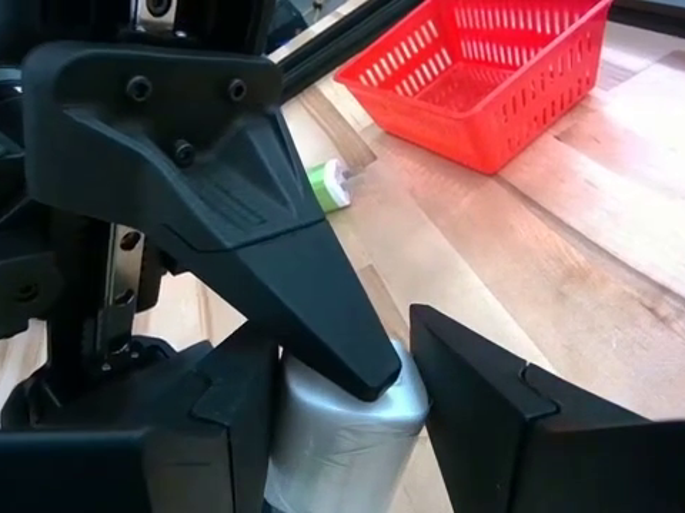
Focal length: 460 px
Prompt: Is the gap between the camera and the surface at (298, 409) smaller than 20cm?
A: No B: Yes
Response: B

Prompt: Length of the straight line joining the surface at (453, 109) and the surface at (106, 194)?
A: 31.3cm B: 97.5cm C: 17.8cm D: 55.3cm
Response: A

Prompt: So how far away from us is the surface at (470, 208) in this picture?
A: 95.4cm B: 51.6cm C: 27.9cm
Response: C

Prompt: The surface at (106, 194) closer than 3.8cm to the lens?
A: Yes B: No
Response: B

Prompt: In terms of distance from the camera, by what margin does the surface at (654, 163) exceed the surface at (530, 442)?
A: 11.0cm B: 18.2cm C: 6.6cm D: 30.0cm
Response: B

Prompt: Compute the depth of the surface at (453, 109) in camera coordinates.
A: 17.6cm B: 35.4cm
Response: B

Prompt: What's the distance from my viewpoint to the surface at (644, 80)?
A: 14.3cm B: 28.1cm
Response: B

